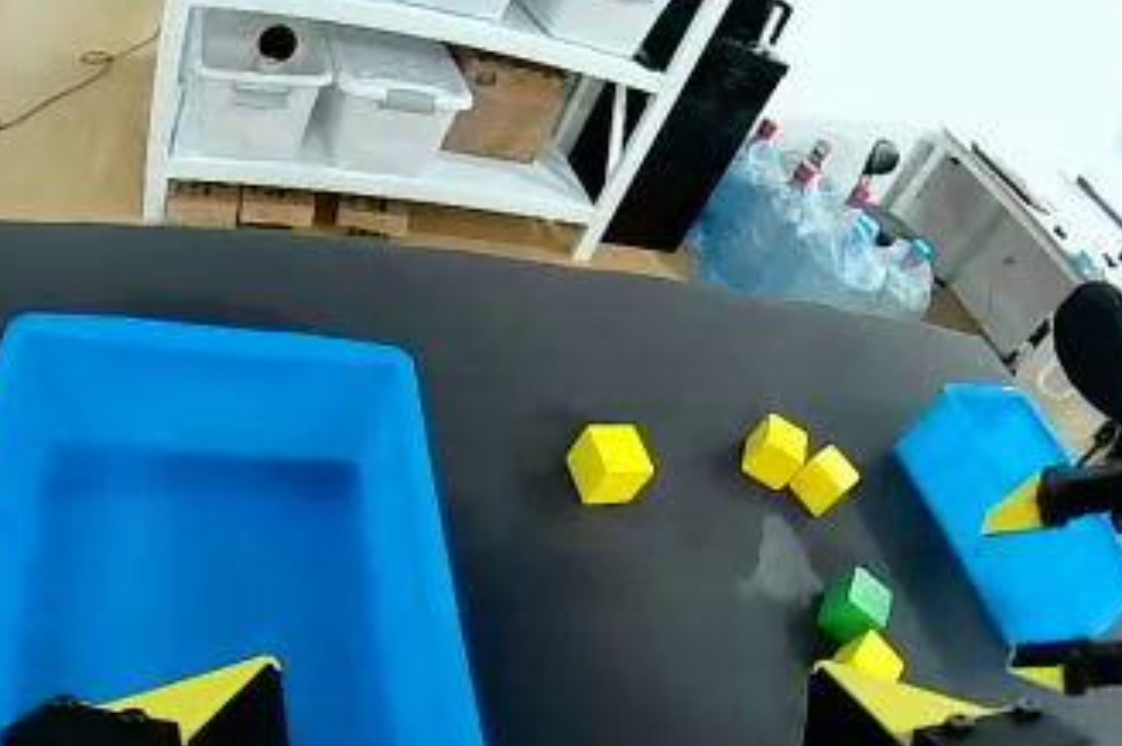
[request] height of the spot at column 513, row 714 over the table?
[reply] 0.0 centimetres
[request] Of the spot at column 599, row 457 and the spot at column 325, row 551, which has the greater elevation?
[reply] the spot at column 599, row 457
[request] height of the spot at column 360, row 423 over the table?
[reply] 3.3 centimetres
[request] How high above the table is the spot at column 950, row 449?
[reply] 4.7 centimetres
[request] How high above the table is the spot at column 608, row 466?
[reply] 2.7 centimetres
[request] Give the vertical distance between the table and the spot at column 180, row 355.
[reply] 6.5 centimetres
